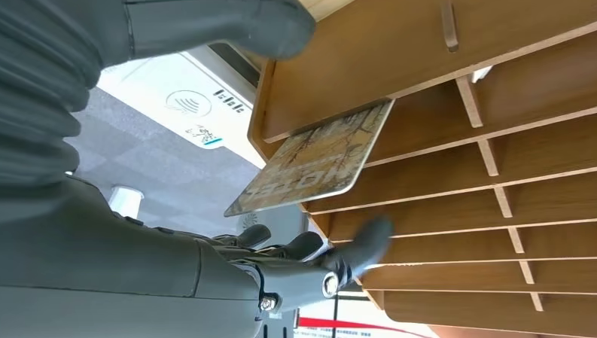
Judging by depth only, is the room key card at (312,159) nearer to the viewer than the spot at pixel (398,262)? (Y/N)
Y
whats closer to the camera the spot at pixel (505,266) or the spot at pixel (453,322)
The spot at pixel (505,266)
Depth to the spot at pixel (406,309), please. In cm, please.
22.2 centimetres
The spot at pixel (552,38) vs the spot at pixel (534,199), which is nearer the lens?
The spot at pixel (552,38)
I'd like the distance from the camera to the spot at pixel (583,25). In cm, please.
9.3 centimetres
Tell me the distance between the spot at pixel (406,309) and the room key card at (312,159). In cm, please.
16.1 centimetres
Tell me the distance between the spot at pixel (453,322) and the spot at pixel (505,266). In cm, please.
5.4 centimetres
